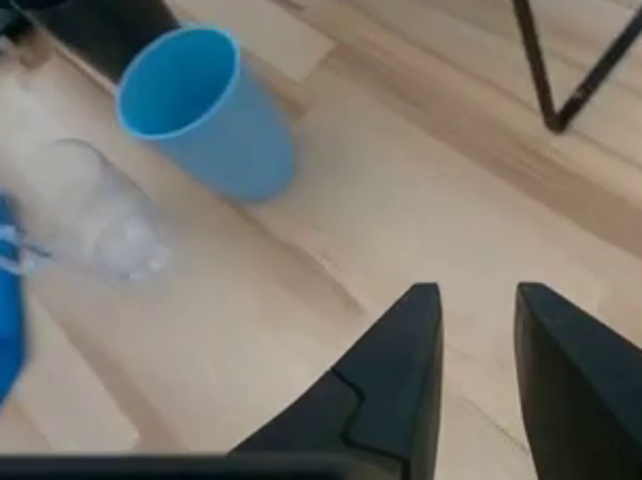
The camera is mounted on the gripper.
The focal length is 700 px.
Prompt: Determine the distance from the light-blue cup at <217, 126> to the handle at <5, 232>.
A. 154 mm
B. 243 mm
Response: B. 243 mm

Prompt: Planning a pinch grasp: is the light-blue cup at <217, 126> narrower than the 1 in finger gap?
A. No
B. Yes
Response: A. No

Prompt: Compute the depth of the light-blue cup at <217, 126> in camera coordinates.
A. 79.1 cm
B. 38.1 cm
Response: B. 38.1 cm

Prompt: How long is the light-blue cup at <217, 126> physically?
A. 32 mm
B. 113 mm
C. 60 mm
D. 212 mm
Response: B. 113 mm

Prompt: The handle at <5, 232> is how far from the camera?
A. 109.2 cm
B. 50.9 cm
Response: B. 50.9 cm

